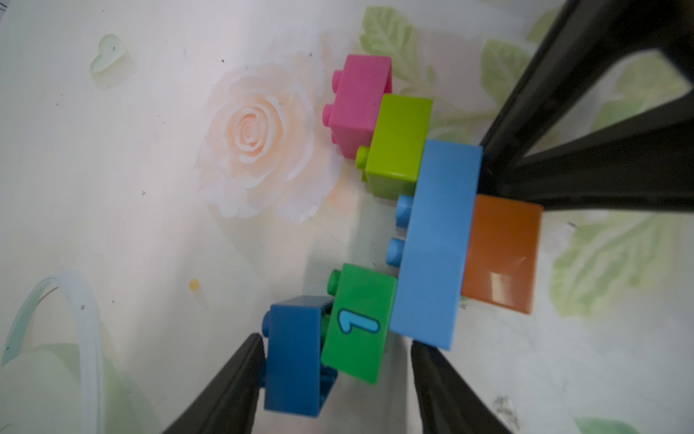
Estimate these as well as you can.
Query: how far the spot at pixel (98,170) from the spot at pixel (360,352)
[cm] No need to be exact.
Result: 21 centimeters
Query: Check: the spot at pixel (98,170) nearer than 31 centimeters to camera? Write 1 for yes and 0 for no.
Result: 1
Query: Estimate the real-world distance between the spot at pixel (345,69) and the spot at pixel (286,136). [cm] No need to be exact.
Result: 5 centimeters
